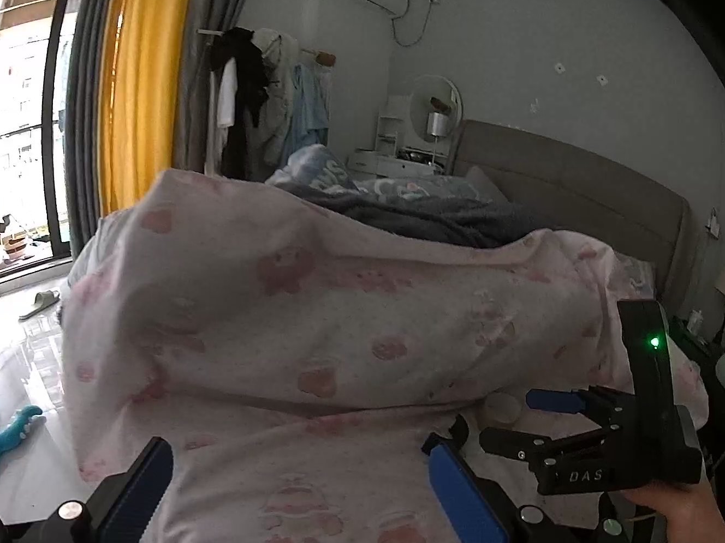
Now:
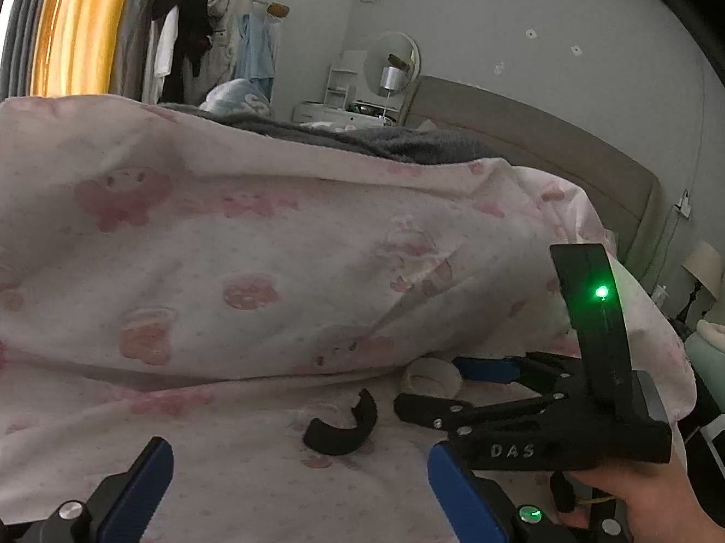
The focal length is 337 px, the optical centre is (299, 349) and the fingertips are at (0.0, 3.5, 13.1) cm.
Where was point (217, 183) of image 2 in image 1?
[348, 262]
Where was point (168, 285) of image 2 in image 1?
[332, 341]
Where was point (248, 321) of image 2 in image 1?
[388, 368]
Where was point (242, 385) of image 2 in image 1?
[380, 412]
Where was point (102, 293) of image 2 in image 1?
[280, 343]
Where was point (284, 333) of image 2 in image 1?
[409, 376]
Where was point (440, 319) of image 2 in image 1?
[507, 364]
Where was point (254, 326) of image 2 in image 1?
[392, 371]
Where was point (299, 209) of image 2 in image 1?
[412, 287]
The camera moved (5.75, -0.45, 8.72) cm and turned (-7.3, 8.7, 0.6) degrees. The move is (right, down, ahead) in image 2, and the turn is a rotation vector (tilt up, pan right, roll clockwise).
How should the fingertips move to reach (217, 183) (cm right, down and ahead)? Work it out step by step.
Same point in image 1: (348, 262)
Lens distortion: too large to triangulate
Depth by eye ≈ 20.8 cm
Right of the camera ≈ -5.7 cm
Down from the camera ≈ -11.5 cm
Offset = (right, down, depth) - fingertips = (-5.7, -11.5, 20.8) - (0.0, 3.5, 13.1) = (-5.7, -15.0, 7.7) cm
Between the fingers? no
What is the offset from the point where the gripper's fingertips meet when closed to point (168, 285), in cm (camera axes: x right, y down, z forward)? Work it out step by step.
Same point in image 1: (332, 341)
Lens distortion: too large to triangulate
Depth by eye ≈ 17.4 cm
Right of the camera ≈ -7.2 cm
Down from the camera ≈ -3.5 cm
Offset = (right, down, depth) - fingertips = (-7.2, -3.5, 17.4) - (0.0, 3.5, 13.1) = (-7.2, -7.0, 4.3) cm
Between the fingers? no
